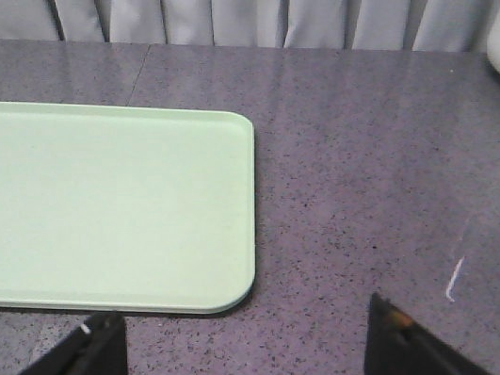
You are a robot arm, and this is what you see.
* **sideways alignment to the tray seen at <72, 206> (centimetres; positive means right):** -14
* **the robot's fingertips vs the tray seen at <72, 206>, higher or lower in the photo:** lower
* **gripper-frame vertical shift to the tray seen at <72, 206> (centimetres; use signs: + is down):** 6
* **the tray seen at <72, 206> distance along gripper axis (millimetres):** 263
